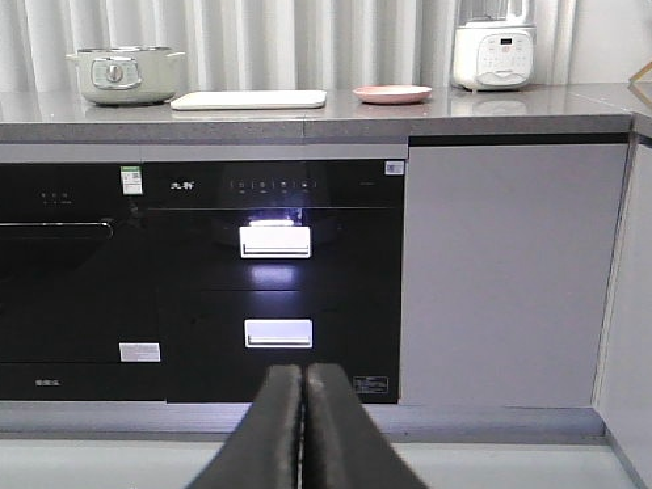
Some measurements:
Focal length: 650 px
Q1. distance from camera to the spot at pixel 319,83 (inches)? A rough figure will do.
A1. 79 in

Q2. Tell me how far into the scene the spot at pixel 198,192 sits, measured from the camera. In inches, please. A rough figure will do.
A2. 58 in

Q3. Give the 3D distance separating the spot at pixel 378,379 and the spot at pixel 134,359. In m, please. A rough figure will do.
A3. 0.61 m

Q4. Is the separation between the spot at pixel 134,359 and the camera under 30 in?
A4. No

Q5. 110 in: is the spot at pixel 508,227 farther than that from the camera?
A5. No

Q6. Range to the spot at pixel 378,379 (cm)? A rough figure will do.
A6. 162 cm

